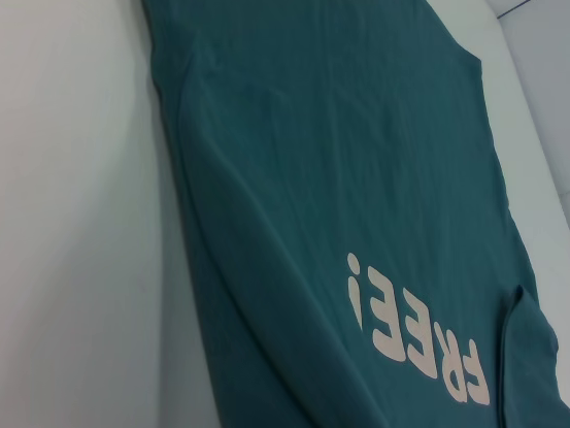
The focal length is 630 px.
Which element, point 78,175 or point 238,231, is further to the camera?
point 238,231

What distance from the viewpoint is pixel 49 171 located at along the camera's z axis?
0.696ft

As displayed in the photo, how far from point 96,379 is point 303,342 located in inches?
3.40

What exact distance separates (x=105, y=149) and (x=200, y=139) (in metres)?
0.049

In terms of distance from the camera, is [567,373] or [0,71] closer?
[0,71]

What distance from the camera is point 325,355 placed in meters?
0.252

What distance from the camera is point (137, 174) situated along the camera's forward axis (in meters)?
0.247

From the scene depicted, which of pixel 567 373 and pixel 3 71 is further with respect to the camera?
pixel 567 373

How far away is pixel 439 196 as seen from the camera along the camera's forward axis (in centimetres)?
52.9

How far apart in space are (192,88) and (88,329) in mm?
131

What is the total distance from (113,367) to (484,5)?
1.081 metres

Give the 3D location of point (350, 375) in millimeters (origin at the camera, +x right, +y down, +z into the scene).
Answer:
(27, 65, 256)

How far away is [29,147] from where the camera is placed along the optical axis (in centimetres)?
20.9

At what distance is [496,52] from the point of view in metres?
1.029

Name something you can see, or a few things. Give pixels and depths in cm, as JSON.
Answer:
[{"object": "shirt", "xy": [353, 169], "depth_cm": 41.0}]

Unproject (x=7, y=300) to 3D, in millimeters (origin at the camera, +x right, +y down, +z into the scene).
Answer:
(-81, 25, 182)

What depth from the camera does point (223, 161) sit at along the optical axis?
277 millimetres

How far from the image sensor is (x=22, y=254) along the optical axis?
7.53 inches
